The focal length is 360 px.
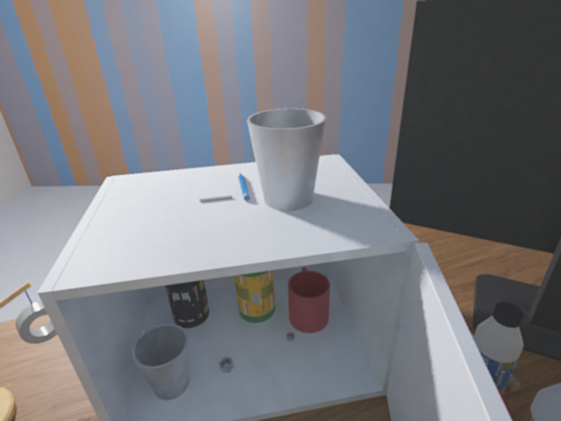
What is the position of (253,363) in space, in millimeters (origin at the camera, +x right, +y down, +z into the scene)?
(-41, 232, 541)

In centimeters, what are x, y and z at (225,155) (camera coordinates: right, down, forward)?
(-44.2, -44.2, 288.0)

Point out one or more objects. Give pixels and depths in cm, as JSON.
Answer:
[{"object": "cup", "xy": [287, 154], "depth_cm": 39.4}, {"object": "mug", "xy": [308, 309], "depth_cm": 56.2}]

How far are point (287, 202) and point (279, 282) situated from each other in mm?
307

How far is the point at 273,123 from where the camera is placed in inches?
17.96

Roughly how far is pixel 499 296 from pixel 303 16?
7.409 ft

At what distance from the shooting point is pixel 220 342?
1.895ft

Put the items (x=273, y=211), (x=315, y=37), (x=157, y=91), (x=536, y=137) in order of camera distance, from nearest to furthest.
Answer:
(x=273, y=211) → (x=536, y=137) → (x=315, y=37) → (x=157, y=91)

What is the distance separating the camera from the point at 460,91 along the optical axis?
0.51m

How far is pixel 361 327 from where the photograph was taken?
0.56 meters

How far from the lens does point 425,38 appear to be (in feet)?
1.64

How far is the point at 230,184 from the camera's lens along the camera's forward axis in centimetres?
51.3

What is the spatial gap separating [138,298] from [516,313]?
1.812ft

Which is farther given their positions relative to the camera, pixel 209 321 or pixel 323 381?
pixel 209 321

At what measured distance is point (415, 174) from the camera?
1.946 ft

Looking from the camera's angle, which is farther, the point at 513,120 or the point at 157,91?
the point at 157,91

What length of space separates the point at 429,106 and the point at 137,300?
0.56 meters

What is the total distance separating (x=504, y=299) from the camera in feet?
2.11
